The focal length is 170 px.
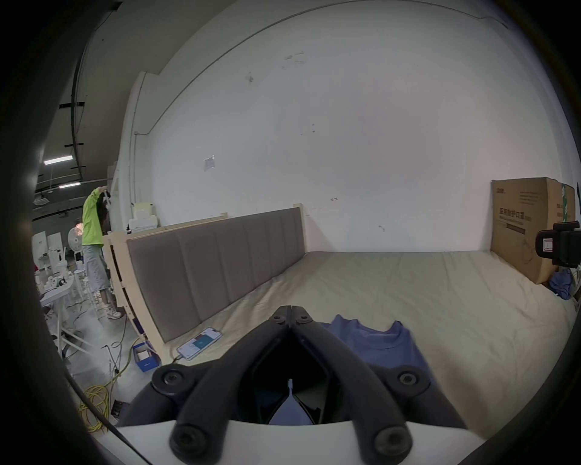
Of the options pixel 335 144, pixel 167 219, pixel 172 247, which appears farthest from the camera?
pixel 167 219

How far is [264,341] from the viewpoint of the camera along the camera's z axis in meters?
0.068

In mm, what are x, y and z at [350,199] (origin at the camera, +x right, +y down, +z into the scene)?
(426, -242, 1164)

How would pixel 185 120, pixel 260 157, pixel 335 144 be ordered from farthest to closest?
1. pixel 185 120
2. pixel 260 157
3. pixel 335 144

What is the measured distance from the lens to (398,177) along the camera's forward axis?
3.186 ft

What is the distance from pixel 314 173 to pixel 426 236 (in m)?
0.947

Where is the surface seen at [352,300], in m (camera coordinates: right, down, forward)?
(0.237, 0.260, 0.600)

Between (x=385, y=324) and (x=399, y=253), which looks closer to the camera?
(x=385, y=324)

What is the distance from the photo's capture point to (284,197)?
4.623 ft

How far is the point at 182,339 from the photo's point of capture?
422mm

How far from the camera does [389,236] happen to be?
1078mm

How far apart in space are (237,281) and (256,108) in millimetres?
1550

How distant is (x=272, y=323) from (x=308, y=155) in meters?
1.332

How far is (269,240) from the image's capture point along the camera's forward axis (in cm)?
92.5

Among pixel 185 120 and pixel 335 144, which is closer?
pixel 335 144

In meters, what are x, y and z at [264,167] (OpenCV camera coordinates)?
(-0.239, -0.586, 1.442)

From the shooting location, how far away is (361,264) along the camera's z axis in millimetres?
945

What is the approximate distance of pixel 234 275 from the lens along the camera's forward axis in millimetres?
696

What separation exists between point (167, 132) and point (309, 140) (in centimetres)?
271.3

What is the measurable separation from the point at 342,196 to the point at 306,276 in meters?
0.653

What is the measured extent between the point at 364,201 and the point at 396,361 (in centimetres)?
102.5

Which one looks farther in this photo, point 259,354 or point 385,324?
point 385,324

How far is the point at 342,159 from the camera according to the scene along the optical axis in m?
1.127
